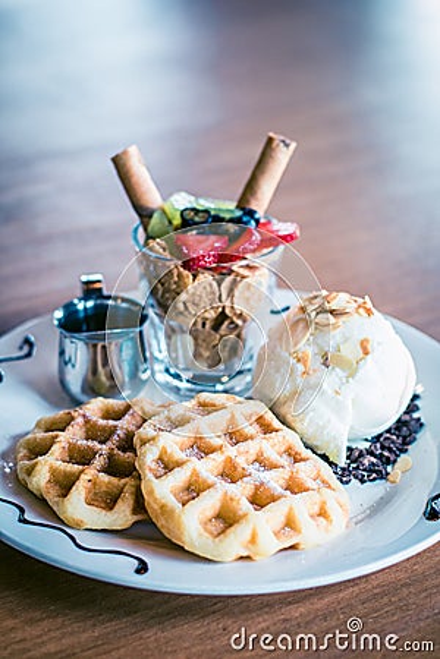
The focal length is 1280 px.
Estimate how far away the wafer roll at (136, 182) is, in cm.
63.9
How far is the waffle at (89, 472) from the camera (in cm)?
53.6
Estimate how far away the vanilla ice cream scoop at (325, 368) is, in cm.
57.3
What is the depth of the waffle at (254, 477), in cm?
51.7
